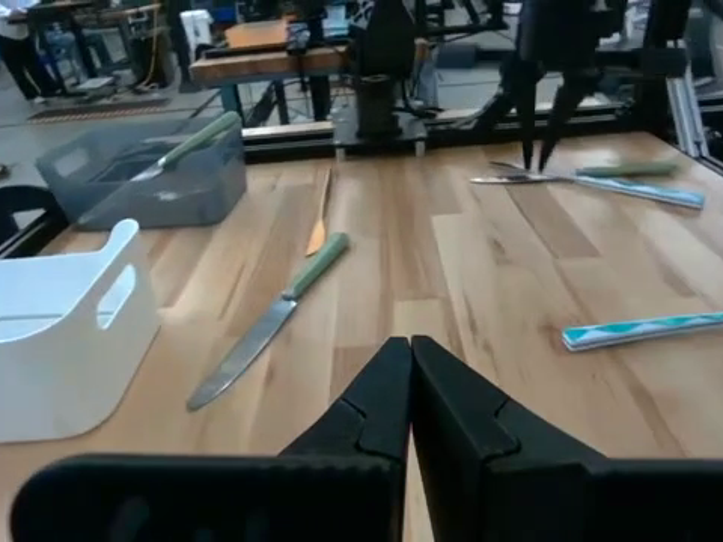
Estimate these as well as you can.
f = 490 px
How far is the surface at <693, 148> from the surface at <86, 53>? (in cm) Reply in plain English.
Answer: A string stretched from the surface at <693, 148> to the surface at <86, 53> would measure 513.4 centimeters.
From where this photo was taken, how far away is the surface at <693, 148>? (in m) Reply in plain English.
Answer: The estimated depth of the surface at <693, 148> from the camera is 0.548 meters.
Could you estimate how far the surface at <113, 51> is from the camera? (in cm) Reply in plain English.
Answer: In camera coordinates, the surface at <113, 51> has a depth of 448.1 centimeters.
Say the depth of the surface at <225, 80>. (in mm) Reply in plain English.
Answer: The distance from the camera to the surface at <225, 80> is 1630 millimeters.
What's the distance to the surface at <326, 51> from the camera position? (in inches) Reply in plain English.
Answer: The camera is separated from the surface at <326, 51> by 62.3 inches.
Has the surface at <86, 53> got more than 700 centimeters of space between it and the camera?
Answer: no
